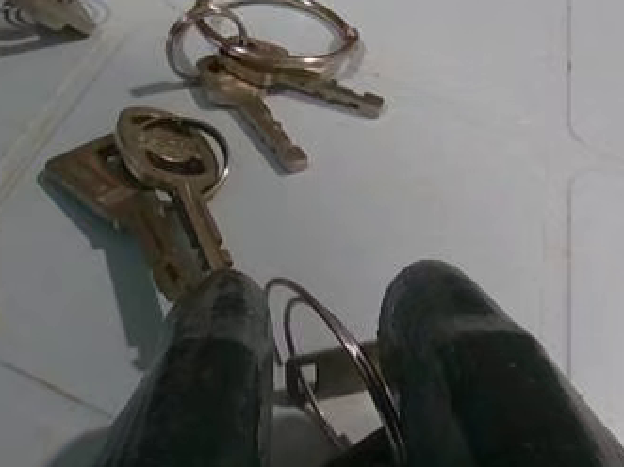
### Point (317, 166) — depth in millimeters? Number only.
161

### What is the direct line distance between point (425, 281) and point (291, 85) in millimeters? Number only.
90

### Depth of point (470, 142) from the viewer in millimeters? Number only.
175

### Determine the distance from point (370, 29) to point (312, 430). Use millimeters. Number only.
117

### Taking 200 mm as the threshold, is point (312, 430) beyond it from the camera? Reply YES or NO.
NO

